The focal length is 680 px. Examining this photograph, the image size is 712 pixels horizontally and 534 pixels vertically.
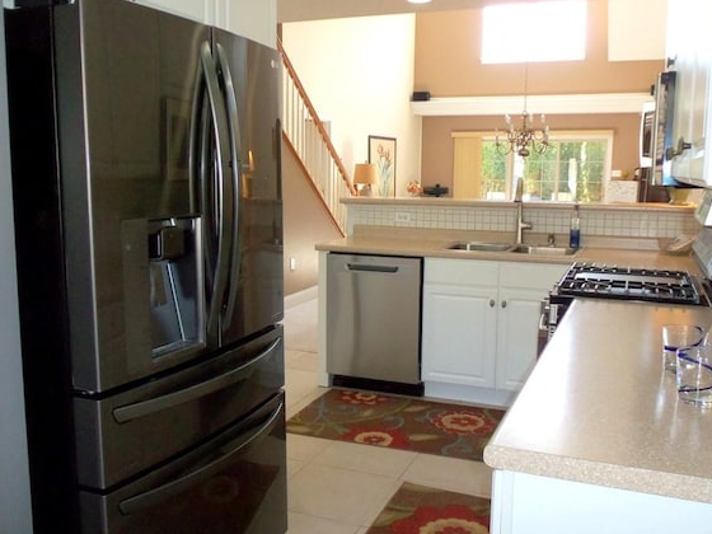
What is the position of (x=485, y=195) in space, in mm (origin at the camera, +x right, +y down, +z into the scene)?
(2255, -1255, 11881)

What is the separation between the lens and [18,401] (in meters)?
1.60

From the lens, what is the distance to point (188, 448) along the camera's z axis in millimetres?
1803

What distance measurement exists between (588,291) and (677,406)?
121 cm

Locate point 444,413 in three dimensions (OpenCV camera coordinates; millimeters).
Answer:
(486, 808, 3736)

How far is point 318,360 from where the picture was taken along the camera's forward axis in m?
4.27

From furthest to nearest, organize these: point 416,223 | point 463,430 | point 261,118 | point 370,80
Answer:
point 370,80
point 416,223
point 463,430
point 261,118

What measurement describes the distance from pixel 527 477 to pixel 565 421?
0.16m

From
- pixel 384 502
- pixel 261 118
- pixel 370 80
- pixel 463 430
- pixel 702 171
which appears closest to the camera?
pixel 702 171

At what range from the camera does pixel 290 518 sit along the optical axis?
259 centimetres

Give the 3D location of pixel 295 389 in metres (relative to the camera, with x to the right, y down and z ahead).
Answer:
(-0.36, 0.74, 4.11)

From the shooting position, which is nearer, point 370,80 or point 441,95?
point 370,80

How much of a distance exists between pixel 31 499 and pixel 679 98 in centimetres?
207

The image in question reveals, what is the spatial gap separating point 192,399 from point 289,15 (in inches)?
149

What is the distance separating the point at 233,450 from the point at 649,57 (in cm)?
792

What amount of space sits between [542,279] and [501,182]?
28.1ft

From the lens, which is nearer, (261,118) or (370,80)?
(261,118)

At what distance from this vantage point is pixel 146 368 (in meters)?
1.64

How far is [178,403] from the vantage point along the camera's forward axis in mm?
1729

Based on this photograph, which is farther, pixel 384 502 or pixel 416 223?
pixel 416 223

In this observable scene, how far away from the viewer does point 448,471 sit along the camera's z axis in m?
3.02

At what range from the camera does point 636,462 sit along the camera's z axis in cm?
110

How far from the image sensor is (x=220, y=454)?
6.29 ft
